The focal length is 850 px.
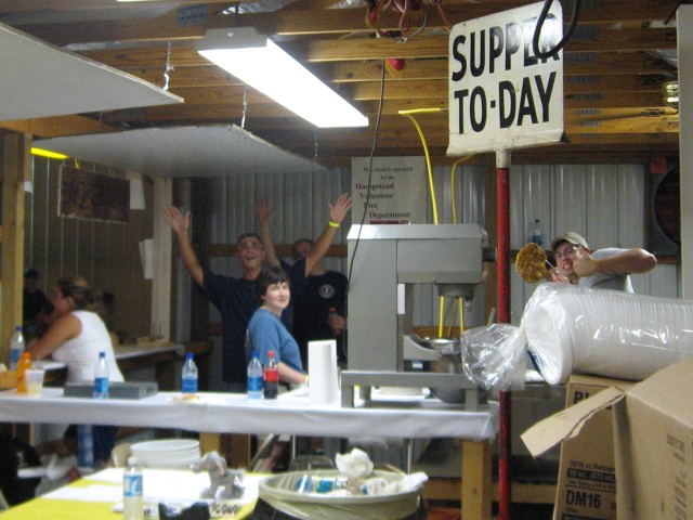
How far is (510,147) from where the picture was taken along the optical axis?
255cm

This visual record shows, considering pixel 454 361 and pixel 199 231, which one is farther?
pixel 199 231

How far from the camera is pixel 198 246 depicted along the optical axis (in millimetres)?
8406

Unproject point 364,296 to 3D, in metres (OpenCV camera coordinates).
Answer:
(0.08, 0.17, 3.92)

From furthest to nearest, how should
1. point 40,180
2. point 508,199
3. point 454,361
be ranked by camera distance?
point 40,180
point 454,361
point 508,199

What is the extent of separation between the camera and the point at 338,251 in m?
8.18

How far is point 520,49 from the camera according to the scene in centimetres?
254

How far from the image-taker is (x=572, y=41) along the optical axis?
4543 mm

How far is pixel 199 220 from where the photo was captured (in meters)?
8.41

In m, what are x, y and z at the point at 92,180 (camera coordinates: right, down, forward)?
(-2.16, -0.68, 7.21)

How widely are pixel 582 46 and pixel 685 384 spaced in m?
3.30

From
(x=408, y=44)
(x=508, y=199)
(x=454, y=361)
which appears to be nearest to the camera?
(x=508, y=199)

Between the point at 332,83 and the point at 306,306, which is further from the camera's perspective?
the point at 306,306

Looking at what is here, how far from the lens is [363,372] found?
392 centimetres

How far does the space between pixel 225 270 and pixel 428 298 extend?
6.75 ft

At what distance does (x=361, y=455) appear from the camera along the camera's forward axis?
2555mm

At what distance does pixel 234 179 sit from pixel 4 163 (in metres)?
3.11

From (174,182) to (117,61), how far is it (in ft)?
9.58

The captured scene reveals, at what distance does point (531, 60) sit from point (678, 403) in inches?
50.5

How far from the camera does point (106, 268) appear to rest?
804 cm

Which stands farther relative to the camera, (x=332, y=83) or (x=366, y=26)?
(x=332, y=83)

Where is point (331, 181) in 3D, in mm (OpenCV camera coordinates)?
(-145, -780, 8414)

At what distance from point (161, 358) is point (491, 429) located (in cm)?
412
